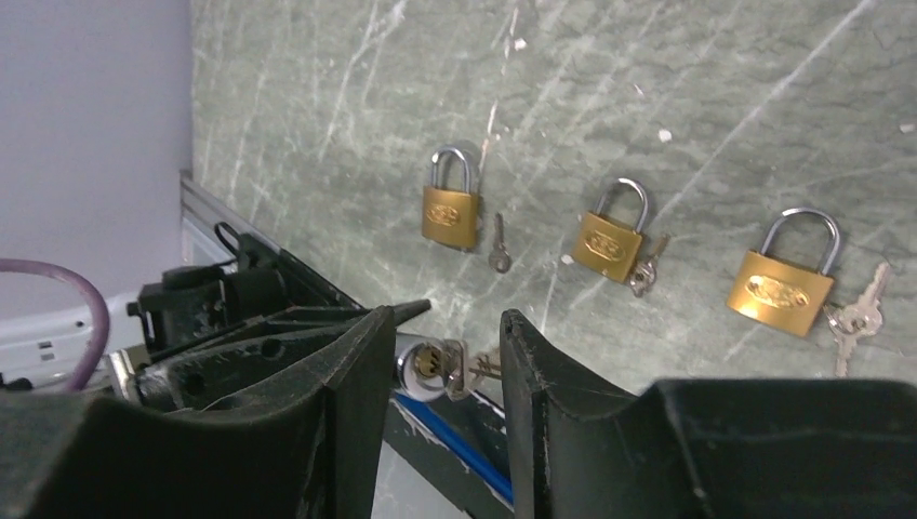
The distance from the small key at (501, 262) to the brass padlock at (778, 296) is 172mm.
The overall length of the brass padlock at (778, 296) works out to 58mm.
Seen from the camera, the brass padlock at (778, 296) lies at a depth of 223mm.
